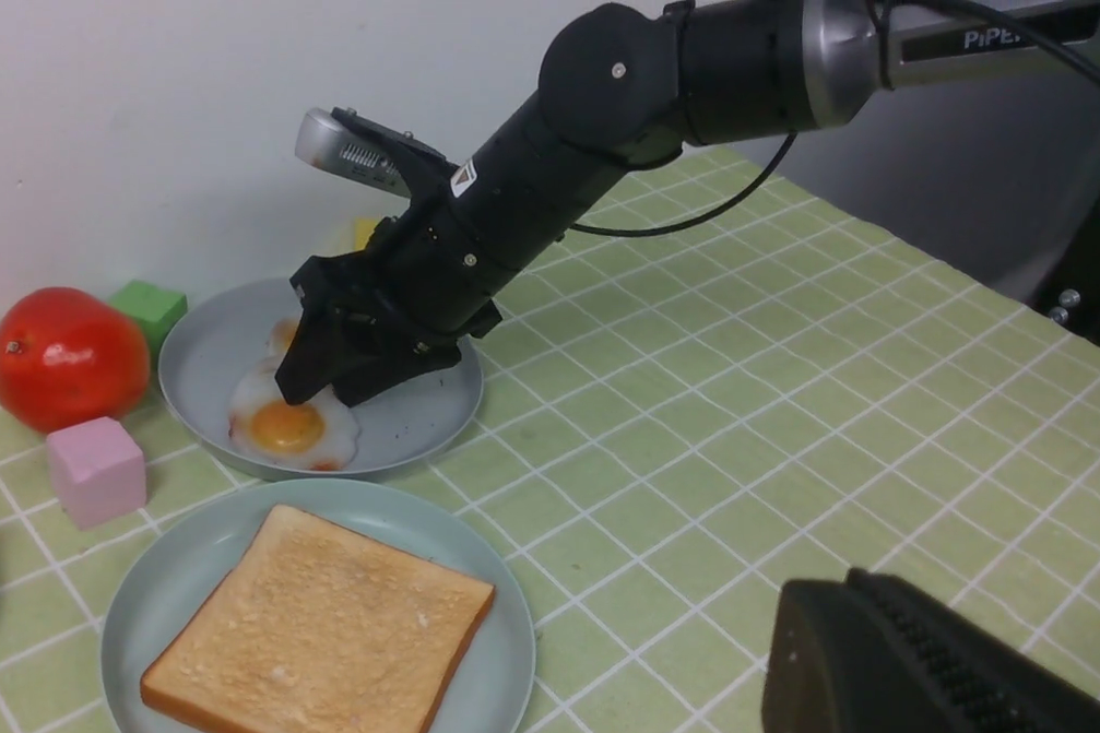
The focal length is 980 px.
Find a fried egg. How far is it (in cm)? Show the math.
Pixel: (300, 438)
Edges: (236, 385), (349, 462)
Apparent span = √((349 - 236)² + (462 - 385)²) = 137 px
True span ≈ 8.6 cm
Depth = focal length · true span / apparent span = 980 · 8.6 / 137 = 61.5 cm
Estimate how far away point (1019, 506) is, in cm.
64.6
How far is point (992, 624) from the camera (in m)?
0.554
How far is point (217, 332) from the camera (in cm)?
64.6
